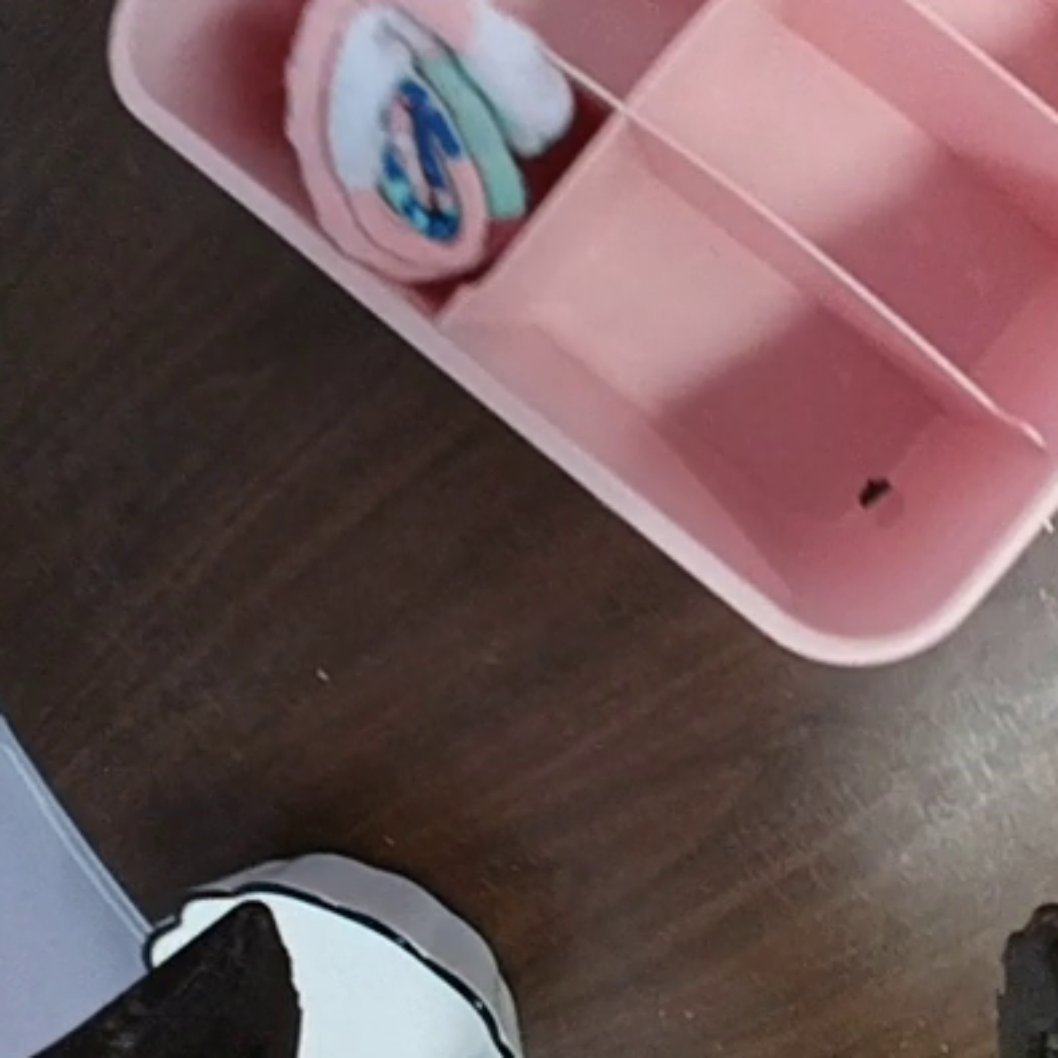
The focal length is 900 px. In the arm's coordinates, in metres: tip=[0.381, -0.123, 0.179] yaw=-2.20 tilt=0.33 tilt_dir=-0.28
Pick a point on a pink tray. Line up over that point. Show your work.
Pink tray: pixel (703, 534)
Spot straight below the gripper: (716, 614)
Gap right in the image: about 0.000 m
Gap up in the image: about 0.036 m
Image right, in the arm's axes = (cos(yaw), sin(yaw)) = (cos(-2.20), sin(-2.20)) = (-0.589, -0.808)
Image up, in the arm's axes = (-sin(yaw), cos(yaw)) = (0.808, -0.589)
Move = gap right * image right + gap up * image up = 0.000 * (-0.589, -0.808) + 0.036 * (0.808, -0.589) = (0.029, -0.021) m
New position = tip + move = (0.381, -0.123) + (0.029, -0.021) = (0.410, -0.144) m
Length of the move = sqrt(0.029^2 + (-0.021)^2) = 0.036 m
Lined up to begin with (within 0.02 m)? 0.036 >= 0.02, so no
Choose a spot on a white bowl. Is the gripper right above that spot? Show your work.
White bowl: pixel (362, 1011)
Spot straight below the gripper: (716, 614)
Gap right in the image: about -0.128 m
Gap up in the image: about -0.162 m
Image right, in the arm's axes = (cos(yaw), sin(yaw)) = (cos(-2.20), sin(-2.20)) = (-0.589, -0.808)
Image up, in the arm's axes = (-sin(yaw), cos(yaw)) = (0.808, -0.589)
Move = gap right * image right + gap up * image up = -0.128 * (-0.589, -0.808) + (-0.162) * (0.808, -0.589) = (-0.056, 0.199) m
New position = tip + move = (0.381, -0.123) + (-0.056, 0.199) = (0.325, 0.076) m
Length of the move = sqrt((-0.056)^2 + 0.199^2) = 0.207 m
Lined up (within 0.02 m)? 0.207 >= 0.02, so no
